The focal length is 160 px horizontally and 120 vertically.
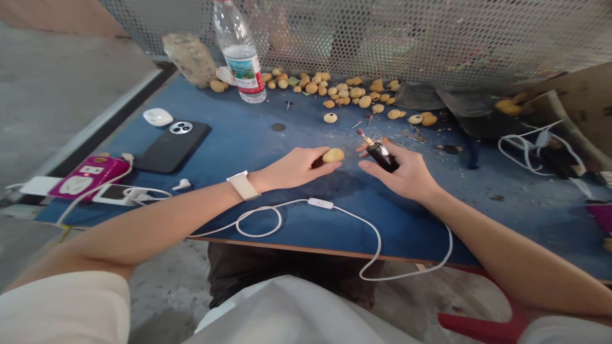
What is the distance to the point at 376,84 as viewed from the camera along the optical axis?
440mm

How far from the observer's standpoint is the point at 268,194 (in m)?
0.29

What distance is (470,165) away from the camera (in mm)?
346

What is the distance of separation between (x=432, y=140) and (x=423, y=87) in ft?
0.78

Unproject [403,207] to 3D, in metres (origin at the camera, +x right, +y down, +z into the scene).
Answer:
(0.171, 0.083, 0.284)

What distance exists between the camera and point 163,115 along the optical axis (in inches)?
13.80

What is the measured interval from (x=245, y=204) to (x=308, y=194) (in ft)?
0.38

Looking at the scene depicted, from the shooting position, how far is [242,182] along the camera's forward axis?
0.753ft

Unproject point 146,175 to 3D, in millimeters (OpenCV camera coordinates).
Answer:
(-306, 9, 301)

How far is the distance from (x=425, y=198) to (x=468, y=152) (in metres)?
0.25

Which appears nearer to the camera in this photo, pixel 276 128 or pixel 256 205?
pixel 256 205

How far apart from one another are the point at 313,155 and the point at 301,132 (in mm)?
88

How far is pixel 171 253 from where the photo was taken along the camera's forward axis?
919mm

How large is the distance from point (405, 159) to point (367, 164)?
2.22 inches

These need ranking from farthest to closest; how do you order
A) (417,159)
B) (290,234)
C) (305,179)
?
(305,179), (290,234), (417,159)

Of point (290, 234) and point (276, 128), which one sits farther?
point (276, 128)

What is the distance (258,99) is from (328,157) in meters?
0.27

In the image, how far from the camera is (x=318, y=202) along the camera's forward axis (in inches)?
10.78

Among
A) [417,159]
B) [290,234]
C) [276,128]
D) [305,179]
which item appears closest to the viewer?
[417,159]

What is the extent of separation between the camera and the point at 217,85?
15.89 inches

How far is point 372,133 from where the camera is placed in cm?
37.2

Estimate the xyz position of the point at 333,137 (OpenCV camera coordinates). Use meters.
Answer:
(0.061, -0.104, 0.361)

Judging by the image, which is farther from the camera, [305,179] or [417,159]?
[305,179]
